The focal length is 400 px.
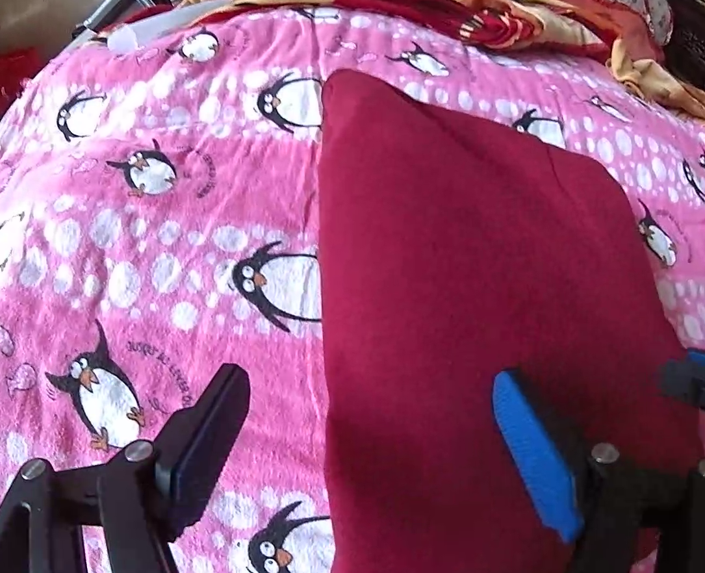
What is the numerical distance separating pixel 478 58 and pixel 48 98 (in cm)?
39.8

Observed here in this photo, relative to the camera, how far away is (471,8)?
33.6 centimetres

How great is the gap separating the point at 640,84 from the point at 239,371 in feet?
1.796

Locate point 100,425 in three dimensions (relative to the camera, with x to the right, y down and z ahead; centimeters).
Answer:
(-11.4, 6.4, 14.6)

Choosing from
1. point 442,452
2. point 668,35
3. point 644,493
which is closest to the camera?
point 644,493

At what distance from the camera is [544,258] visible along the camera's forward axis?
0.154 m

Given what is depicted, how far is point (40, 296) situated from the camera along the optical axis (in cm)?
16.2

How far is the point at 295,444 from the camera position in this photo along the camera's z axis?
16.5 centimetres

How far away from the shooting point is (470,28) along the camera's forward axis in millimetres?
314

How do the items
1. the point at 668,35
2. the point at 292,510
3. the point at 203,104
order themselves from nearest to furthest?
the point at 292,510 → the point at 203,104 → the point at 668,35

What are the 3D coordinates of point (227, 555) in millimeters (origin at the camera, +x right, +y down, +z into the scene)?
(-53, 112, 132)

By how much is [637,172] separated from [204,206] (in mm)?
339

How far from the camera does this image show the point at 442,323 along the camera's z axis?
13.2 cm

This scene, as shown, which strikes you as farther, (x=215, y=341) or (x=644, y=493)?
(x=215, y=341)

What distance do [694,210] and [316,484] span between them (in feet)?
1.257

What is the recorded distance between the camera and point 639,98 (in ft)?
1.114

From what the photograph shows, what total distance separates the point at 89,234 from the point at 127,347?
70mm

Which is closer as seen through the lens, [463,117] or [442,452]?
[442,452]

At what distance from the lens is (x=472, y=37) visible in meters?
0.314

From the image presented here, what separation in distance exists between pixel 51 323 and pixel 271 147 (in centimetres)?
17.5

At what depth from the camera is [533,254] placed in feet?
0.504

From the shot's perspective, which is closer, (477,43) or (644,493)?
(644,493)

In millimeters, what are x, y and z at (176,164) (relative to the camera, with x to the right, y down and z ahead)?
(-113, -76, 227)
